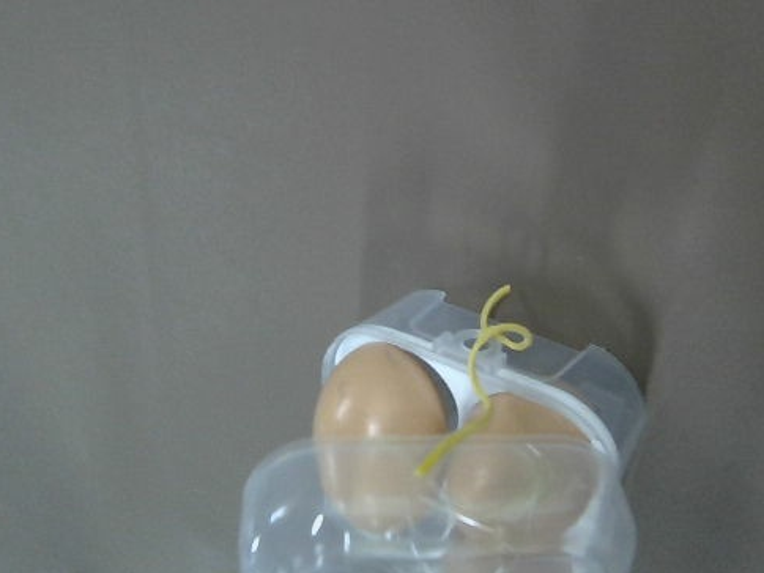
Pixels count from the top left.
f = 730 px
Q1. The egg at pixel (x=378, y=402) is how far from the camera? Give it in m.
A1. 0.22 meters

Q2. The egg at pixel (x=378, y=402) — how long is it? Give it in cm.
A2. 5 centimeters

